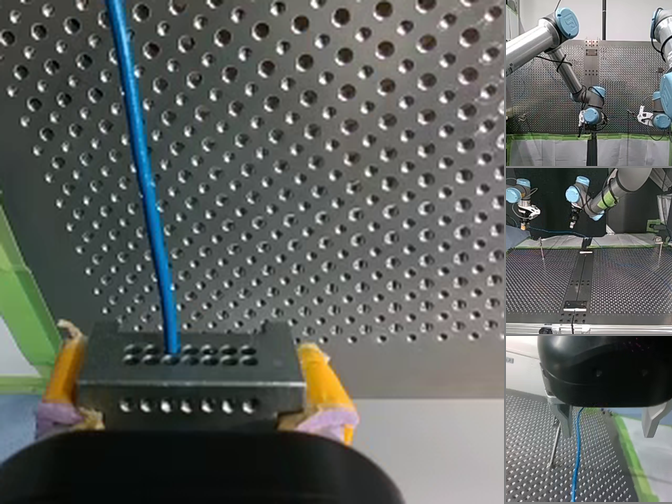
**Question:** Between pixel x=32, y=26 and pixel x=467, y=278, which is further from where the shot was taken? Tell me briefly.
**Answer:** Pixel x=467, y=278 is further away.

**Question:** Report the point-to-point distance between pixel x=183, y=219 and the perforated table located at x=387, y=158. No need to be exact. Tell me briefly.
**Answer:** Roughly 13 cm.

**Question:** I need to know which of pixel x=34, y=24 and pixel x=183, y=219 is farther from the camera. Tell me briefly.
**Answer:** Pixel x=183, y=219 sits farther back.

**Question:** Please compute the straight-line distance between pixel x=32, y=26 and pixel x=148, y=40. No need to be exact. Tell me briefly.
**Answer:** Approximately 6 cm.

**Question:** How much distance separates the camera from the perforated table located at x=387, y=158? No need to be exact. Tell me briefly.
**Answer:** About 38 cm from the camera.

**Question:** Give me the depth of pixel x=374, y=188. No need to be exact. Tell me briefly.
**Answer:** 39 cm or so.

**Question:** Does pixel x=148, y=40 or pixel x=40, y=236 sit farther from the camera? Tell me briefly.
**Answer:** It would be pixel x=40, y=236.

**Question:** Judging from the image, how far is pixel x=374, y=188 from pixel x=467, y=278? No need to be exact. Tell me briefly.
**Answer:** It comes to 9 cm.

